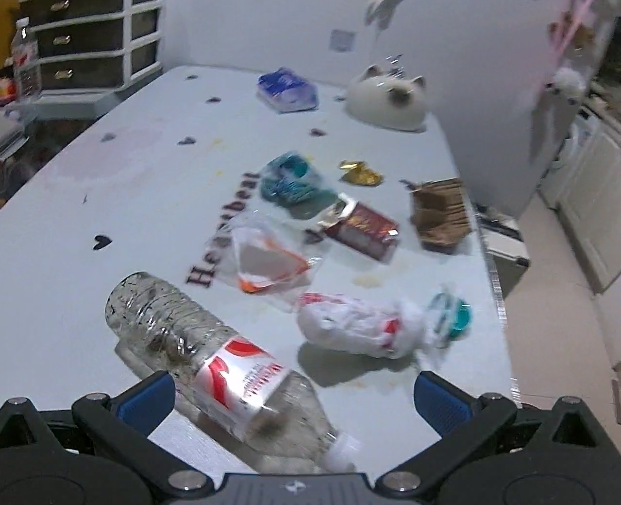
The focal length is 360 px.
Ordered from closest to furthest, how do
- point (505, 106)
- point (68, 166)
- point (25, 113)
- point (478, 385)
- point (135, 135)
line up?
point (478, 385)
point (68, 166)
point (135, 135)
point (25, 113)
point (505, 106)

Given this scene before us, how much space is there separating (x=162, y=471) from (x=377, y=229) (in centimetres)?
39.7

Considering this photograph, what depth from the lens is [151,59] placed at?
802mm

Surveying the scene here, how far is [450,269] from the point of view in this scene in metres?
0.442

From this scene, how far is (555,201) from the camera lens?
2.252 metres

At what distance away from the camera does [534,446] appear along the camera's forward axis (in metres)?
0.061

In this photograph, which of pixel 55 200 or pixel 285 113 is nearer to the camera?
pixel 55 200

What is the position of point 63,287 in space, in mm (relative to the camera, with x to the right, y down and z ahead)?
(-261, 30, 319)

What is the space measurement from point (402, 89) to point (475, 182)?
44.7 centimetres

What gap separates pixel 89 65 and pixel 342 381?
843 millimetres

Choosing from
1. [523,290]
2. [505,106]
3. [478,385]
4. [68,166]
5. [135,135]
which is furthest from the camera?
[523,290]

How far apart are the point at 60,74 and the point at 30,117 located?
0.128 metres

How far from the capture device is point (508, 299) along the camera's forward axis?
152.5 centimetres

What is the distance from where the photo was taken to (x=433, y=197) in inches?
18.50

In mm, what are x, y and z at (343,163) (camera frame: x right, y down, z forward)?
(48, -133, 525)

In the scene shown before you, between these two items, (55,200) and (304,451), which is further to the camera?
(55,200)

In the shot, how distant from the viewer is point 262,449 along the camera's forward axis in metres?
0.220

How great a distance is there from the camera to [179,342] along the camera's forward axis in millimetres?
240

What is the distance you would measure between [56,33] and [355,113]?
2.383ft

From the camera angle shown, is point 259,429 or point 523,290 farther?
point 523,290

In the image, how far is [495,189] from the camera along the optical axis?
38.63 inches

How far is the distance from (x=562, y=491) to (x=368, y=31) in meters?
0.927

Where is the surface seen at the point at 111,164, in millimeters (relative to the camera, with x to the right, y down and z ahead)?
(-302, -143, 487)
